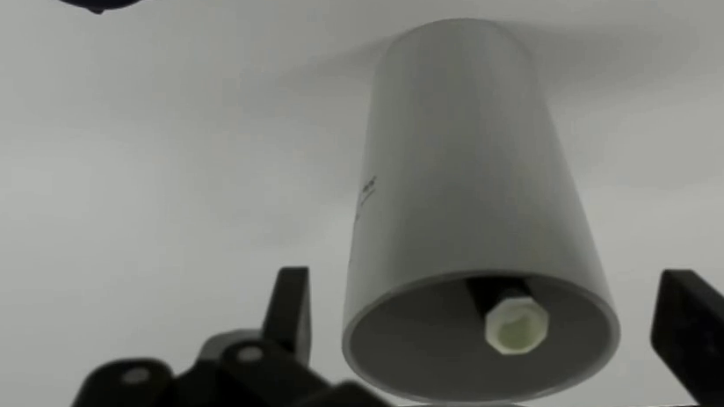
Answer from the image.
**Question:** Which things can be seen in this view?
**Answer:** The view shows a grey cylindrical container, a dark object with a pale faceted end inside it, parts of a black gripper, and a pale surface.

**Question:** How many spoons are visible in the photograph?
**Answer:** There are no spoons visible in the photograph.

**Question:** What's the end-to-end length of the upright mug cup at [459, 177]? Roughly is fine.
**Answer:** 145 mm

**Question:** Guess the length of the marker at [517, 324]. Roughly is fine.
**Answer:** 21 mm

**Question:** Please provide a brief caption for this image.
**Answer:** Grey cylindrical container between dark gripper fingers

